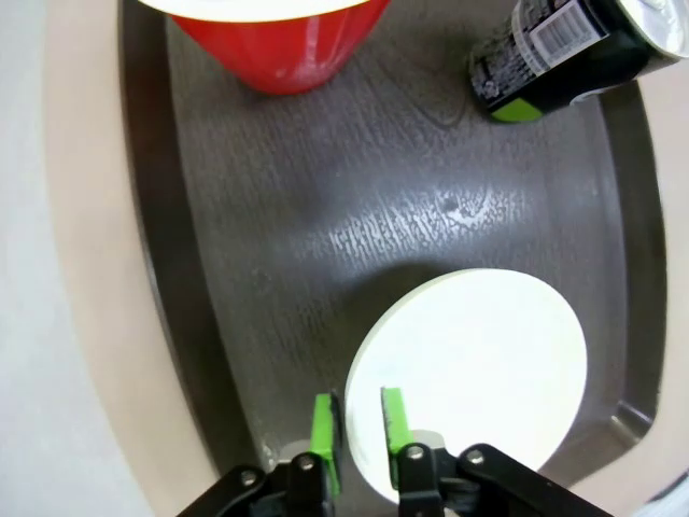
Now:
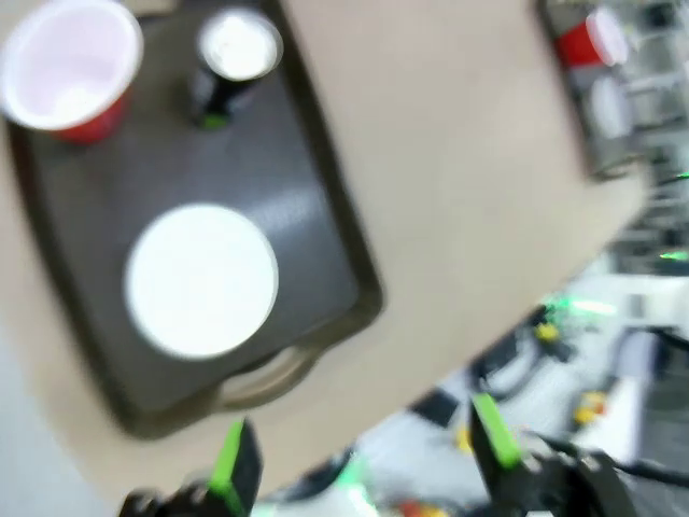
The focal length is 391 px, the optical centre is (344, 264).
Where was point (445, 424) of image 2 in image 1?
out of view
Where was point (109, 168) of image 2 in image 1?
[311, 144]
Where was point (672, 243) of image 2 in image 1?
out of view
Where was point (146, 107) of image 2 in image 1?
[393, 54]
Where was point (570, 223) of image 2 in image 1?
out of view
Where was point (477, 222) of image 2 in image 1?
out of view
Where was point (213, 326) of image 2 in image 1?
hidden
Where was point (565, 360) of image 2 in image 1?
out of view
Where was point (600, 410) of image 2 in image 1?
out of view
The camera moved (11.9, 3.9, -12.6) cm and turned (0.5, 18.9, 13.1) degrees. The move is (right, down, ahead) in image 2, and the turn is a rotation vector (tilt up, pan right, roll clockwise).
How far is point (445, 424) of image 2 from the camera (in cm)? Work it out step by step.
Same point in image 1: out of view, so can't triangulate
Depth by eye: about 65.7 cm
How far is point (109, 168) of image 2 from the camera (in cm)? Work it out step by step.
Same point in image 1: (311, 144)
Lens distortion: too large to triangulate
Depth by eye: about 29.1 cm
